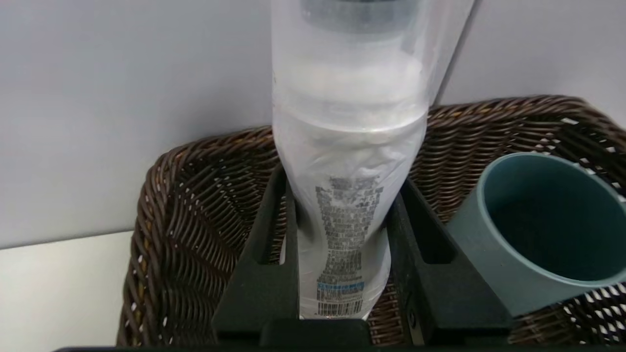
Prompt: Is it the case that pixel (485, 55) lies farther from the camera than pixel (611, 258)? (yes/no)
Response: Yes.

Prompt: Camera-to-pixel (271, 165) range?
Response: 0.214 metres.

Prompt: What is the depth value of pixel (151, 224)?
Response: 0.167 metres.

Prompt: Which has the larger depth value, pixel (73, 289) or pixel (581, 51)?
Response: Pixel (73, 289).

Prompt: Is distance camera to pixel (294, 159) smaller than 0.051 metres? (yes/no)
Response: No.

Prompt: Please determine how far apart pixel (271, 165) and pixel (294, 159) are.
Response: 0.104 metres.

